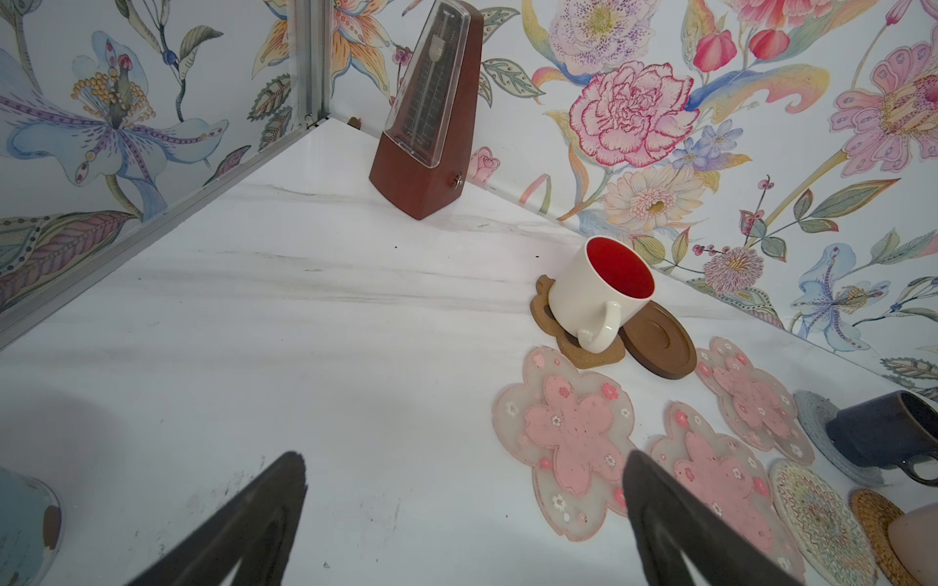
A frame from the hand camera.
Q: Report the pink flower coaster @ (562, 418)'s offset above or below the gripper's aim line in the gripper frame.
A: 0.155 m down.
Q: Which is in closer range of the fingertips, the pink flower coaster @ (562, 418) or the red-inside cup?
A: The pink flower coaster.
